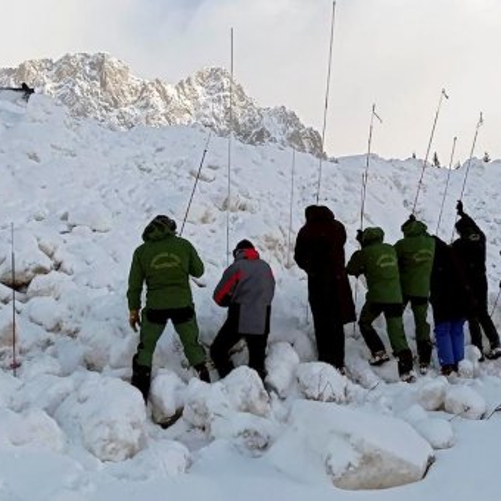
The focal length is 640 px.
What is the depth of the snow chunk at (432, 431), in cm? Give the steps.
Endpoints: (417, 431), (454, 431)
Physical size ≈ 28.7 cm
Size in pixels = 454 - 417 = 37 px
Distance = focal length * physical size / size in pixels = 640 * 28.7 / 37 = 496.4 cm
